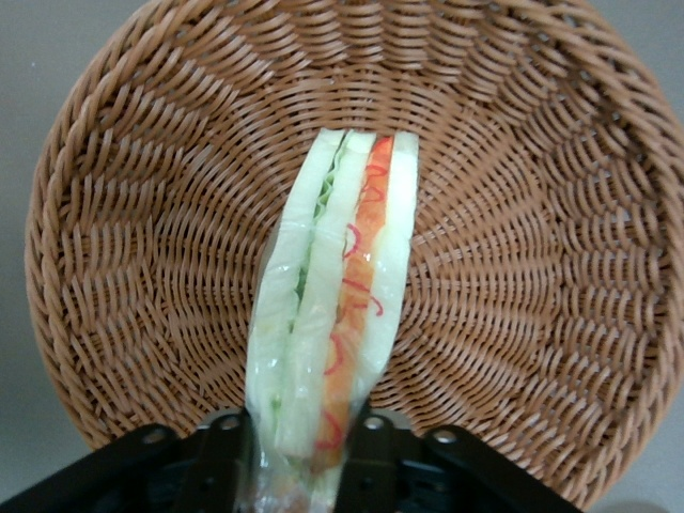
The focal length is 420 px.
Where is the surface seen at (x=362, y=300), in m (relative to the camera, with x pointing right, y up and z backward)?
(0.006, -0.013, -0.136)

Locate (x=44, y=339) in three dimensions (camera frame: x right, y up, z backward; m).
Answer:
(-0.138, -0.035, -0.189)

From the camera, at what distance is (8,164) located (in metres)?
0.227

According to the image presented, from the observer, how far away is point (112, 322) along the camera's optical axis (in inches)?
8.25

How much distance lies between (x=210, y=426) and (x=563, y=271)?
0.618 feet

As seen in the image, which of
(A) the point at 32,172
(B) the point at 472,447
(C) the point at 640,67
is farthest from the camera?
(A) the point at 32,172

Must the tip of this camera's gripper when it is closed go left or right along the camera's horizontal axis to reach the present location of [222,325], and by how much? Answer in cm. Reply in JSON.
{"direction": "left", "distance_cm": 5.5}

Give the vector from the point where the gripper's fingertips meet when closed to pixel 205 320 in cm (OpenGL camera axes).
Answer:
(-6.5, 2.0, -6.5)

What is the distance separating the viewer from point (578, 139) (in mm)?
183

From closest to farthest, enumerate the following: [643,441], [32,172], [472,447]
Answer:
[472,447], [643,441], [32,172]

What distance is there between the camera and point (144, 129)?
0.188 m

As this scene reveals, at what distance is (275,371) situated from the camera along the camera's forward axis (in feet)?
0.412

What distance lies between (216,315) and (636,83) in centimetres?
21.8

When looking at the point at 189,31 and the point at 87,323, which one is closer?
the point at 189,31

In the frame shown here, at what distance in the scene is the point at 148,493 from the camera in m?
0.103

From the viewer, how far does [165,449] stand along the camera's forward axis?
0.109 m

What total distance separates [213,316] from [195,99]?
0.111 metres

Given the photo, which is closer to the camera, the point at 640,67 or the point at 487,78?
the point at 640,67

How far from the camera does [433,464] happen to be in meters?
0.105

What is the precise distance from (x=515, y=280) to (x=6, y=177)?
28.2 cm

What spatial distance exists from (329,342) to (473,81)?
0.143 meters

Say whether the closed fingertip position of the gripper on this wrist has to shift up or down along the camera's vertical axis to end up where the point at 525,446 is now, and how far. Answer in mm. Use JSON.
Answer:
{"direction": "down", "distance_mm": 44}

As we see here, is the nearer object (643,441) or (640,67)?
(640,67)

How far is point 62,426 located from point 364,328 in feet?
0.770

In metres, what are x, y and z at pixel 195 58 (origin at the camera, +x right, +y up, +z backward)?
(-0.064, 0.088, -0.177)

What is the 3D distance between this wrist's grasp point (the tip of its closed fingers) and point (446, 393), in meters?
0.100

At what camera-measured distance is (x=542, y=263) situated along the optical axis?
0.710ft
